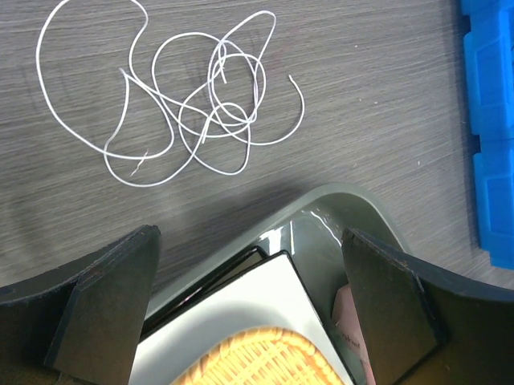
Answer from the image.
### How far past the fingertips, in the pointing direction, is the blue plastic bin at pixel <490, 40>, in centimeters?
Around 27.8 centimeters.

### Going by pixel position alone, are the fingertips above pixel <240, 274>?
Yes.

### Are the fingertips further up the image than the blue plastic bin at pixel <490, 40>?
No.

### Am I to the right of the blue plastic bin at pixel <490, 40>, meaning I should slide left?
No.

